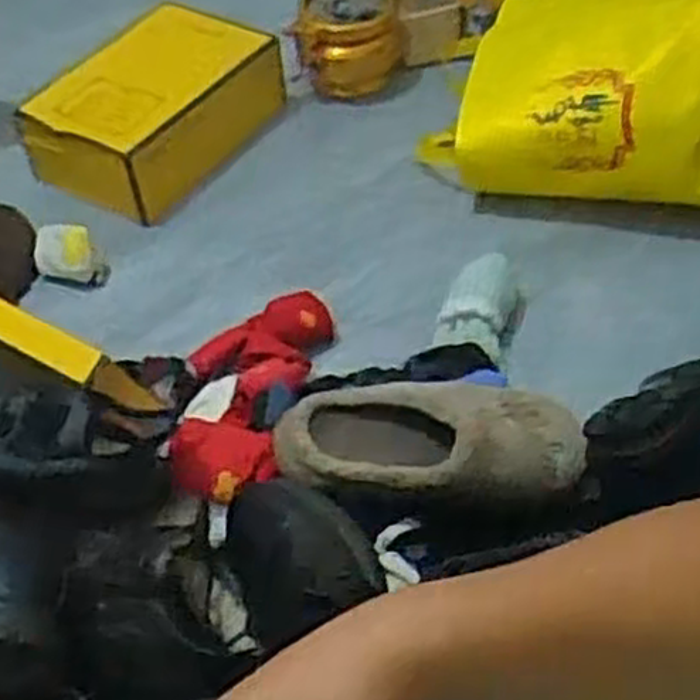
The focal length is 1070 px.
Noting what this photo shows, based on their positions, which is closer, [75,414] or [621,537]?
[621,537]

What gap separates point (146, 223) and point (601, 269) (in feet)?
1.785

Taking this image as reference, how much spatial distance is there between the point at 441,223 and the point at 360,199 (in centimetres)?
12.0

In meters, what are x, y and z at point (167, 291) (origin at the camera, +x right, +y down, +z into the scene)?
(-0.201, -0.065, 1.206)

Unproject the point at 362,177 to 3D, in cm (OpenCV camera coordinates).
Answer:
(1.6, -21.6, 134.2)

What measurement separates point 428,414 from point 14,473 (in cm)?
32.9

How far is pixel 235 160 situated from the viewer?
131.3 centimetres

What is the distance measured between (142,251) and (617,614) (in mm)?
946

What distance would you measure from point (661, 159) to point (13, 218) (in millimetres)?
699

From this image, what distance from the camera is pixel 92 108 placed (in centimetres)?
130.4

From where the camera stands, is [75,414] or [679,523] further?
[75,414]

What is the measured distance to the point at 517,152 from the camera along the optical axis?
1.152 m

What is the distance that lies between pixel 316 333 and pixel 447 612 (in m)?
0.734

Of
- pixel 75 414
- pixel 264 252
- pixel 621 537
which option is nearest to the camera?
pixel 621 537

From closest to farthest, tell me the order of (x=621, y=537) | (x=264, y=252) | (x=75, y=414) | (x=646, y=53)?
(x=621, y=537), (x=75, y=414), (x=646, y=53), (x=264, y=252)

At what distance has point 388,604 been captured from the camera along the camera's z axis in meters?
0.368

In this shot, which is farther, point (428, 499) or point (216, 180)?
point (216, 180)

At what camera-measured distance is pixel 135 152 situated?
1.240 metres

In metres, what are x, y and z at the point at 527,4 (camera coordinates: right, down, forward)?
(0.210, -0.408, 1.251)

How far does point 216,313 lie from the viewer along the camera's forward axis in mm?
1191

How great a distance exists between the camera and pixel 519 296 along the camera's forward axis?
1096 mm

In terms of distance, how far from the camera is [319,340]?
1.087 metres

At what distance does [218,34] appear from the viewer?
1314 millimetres
